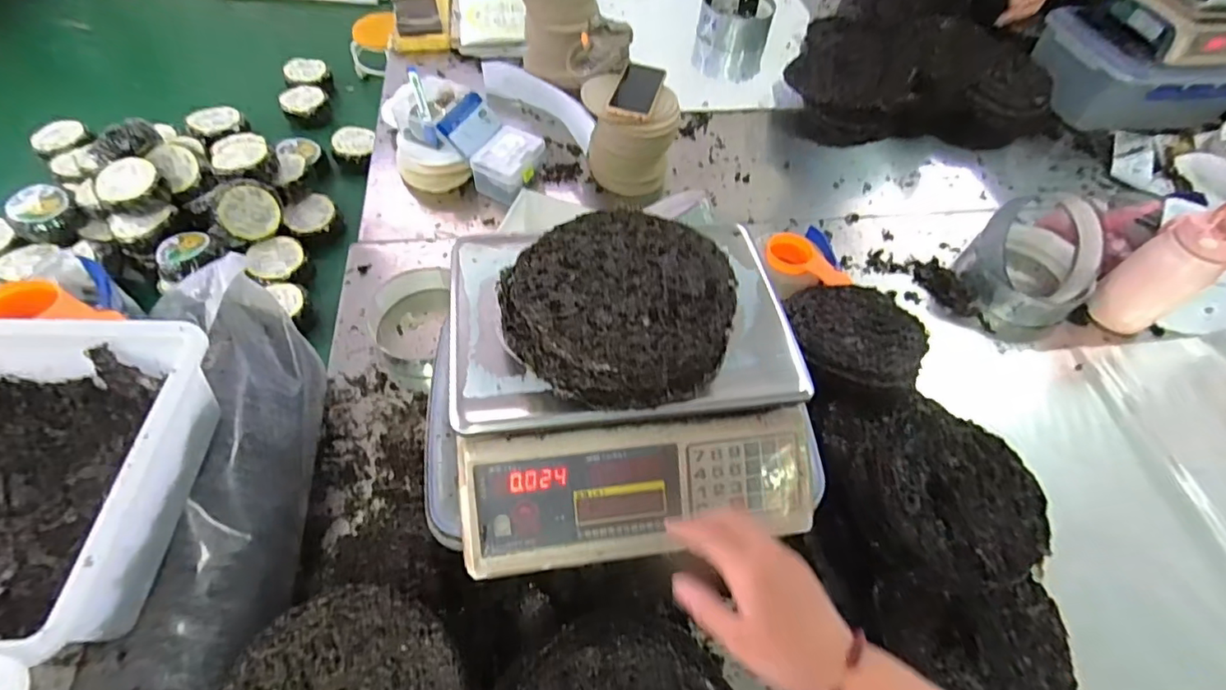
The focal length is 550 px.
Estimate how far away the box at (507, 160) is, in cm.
102.2
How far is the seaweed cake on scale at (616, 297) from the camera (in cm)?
50.3
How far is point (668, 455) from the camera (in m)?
0.49
